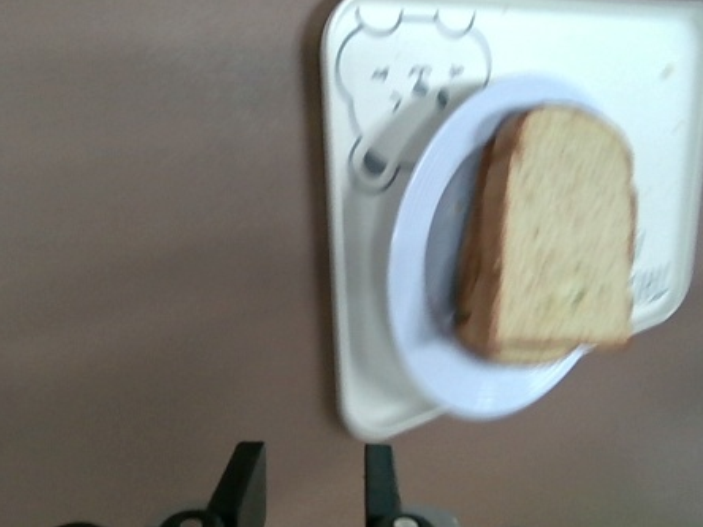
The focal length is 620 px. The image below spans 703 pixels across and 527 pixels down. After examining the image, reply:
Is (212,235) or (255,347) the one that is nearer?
(212,235)

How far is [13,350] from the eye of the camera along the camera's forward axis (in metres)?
0.273

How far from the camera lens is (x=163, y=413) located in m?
0.318

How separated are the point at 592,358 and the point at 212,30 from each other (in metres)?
0.406

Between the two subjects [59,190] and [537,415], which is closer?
[59,190]

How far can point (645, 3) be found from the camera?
1.519 feet

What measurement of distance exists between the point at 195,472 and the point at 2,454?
0.098m

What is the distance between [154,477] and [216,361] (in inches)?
2.70

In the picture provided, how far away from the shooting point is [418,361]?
0.366 m

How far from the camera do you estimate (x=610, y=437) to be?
1.855ft

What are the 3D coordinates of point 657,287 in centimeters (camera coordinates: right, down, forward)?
(27.9, 2.2, 55.6)

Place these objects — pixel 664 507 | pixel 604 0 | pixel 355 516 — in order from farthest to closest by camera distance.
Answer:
pixel 664 507
pixel 604 0
pixel 355 516

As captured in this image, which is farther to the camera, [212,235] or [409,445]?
[409,445]

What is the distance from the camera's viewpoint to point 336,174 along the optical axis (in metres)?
0.344

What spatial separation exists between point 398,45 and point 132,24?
14.7 centimetres

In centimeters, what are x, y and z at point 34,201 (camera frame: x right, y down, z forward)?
(-13.8, -2.7, 26.5)

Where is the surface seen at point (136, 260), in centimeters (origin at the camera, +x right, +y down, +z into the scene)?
(-10.3, -0.1, 29.5)

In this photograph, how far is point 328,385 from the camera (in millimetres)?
376

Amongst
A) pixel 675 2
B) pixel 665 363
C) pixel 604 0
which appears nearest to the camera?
pixel 604 0

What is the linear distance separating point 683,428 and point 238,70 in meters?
0.598

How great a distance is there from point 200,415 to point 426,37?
0.250 m

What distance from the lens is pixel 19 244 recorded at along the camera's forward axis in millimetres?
266

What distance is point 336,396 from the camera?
382 mm
